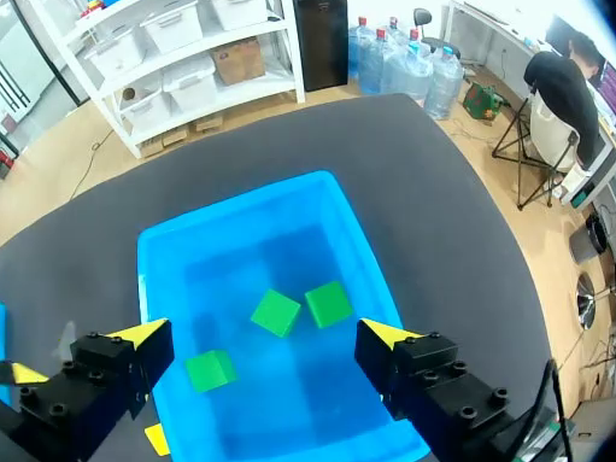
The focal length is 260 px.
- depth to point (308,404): 18 cm
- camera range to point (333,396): 18 cm
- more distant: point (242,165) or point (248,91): Point (248,91)
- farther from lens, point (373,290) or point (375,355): Point (373,290)
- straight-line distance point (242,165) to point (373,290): 22 cm
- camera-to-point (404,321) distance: 21 cm
